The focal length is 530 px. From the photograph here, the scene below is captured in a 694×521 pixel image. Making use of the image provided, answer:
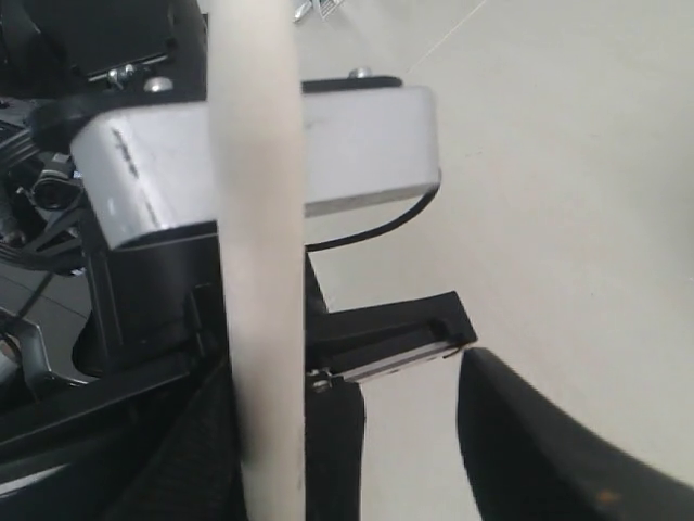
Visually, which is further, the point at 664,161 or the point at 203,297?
the point at 664,161

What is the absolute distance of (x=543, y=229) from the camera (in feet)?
1.324

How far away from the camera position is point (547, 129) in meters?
0.463

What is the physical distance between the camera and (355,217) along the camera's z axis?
589 millimetres

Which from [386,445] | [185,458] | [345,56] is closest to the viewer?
[185,458]

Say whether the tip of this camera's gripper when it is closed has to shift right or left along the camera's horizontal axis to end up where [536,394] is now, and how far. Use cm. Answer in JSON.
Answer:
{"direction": "right", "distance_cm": 3.2}

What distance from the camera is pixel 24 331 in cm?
38.7

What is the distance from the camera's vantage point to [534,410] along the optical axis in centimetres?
8.9

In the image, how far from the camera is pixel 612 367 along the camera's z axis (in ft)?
1.017

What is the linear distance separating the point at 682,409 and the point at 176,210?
286 mm

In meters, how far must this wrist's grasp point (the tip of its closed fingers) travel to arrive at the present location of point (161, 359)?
0.044

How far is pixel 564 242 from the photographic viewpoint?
38.3 centimetres

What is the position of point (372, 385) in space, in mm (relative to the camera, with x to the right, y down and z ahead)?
(22, 116, 430)

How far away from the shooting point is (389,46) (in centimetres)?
80.5

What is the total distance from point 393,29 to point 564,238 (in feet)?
1.845

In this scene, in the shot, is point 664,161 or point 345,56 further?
point 345,56

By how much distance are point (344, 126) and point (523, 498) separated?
0.232ft

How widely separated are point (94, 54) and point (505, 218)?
33.0cm

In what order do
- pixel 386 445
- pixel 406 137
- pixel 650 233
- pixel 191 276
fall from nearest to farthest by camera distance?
pixel 406 137, pixel 191 276, pixel 650 233, pixel 386 445

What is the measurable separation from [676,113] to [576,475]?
1.292 ft

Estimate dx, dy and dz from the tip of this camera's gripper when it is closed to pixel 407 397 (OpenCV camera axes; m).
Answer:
(0.045, 0.083, 0.279)

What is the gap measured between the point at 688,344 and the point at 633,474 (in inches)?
10.41

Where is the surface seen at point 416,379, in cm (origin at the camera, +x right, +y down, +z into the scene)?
(5.4, 10.4, 40.2)

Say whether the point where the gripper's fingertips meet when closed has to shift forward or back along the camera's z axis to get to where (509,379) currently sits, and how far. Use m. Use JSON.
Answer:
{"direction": "back", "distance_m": 0.020}

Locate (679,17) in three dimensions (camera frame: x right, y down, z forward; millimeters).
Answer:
(272, -181, 437)

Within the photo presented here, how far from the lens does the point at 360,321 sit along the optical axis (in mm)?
140

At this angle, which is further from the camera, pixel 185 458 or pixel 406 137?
pixel 406 137
